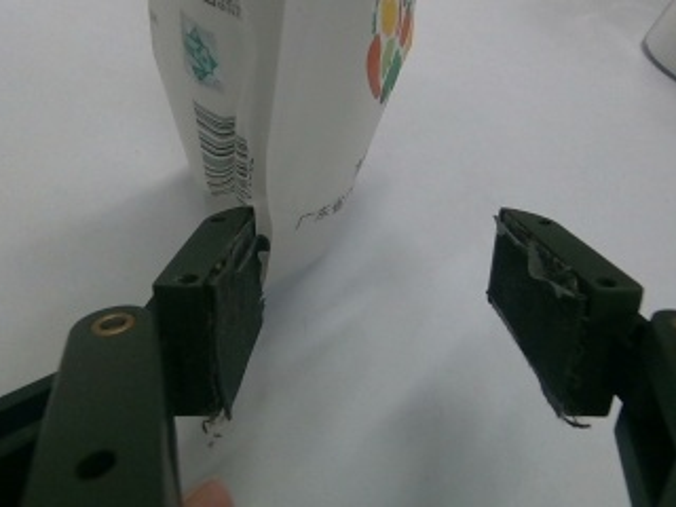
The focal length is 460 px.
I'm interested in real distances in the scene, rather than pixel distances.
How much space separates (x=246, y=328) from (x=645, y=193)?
191 millimetres

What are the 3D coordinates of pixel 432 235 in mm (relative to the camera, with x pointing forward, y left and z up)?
(156, -32, 6)

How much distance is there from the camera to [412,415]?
0.117m

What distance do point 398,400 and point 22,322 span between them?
95 millimetres

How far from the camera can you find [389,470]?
10.8cm

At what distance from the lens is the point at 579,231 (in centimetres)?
17.3

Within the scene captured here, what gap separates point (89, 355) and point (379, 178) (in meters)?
0.122

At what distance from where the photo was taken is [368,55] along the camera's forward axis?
3.37 inches

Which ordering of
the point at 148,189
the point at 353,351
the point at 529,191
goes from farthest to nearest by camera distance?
the point at 529,191 → the point at 148,189 → the point at 353,351

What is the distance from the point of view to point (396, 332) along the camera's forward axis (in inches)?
5.13

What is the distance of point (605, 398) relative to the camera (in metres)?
0.078

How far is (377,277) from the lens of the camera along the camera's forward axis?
0.462 feet

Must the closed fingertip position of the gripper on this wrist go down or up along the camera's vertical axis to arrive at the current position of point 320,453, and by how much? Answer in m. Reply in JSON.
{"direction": "down", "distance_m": 0.045}

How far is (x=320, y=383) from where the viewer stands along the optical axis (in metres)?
0.117

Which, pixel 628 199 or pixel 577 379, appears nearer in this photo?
pixel 577 379

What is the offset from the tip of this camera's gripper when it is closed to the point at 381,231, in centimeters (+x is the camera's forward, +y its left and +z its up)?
(4.1, -0.3, 0.9)

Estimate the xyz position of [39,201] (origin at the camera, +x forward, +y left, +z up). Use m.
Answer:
(0.134, 0.087, 0.015)

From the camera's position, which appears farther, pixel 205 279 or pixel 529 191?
pixel 529 191

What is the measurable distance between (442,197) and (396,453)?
0.094m

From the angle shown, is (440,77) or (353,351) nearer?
(353,351)

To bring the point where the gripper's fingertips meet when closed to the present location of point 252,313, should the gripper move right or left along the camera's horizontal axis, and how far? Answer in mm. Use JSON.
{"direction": "left", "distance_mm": 30}

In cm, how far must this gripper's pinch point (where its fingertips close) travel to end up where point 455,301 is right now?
4.1

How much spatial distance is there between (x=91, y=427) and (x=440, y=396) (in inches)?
3.53

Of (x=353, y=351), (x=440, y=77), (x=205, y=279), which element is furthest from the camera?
(x=440, y=77)

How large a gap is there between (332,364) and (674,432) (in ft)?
0.257

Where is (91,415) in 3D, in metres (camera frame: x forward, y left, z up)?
(0.056, 0.030, -0.020)

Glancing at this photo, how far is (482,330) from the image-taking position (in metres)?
0.137
